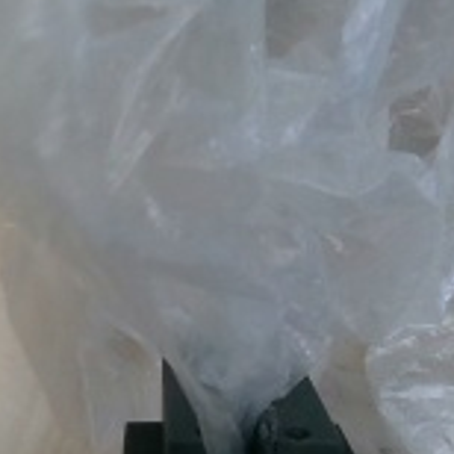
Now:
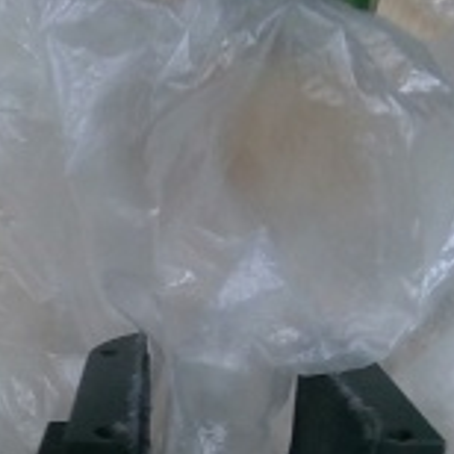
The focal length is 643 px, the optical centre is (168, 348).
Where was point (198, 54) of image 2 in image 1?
out of view
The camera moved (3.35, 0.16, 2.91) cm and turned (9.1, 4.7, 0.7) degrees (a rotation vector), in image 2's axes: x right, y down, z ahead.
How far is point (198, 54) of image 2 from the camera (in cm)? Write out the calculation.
Match in image 1: out of view, so can't triangulate
Depth ≈ 15.0 cm
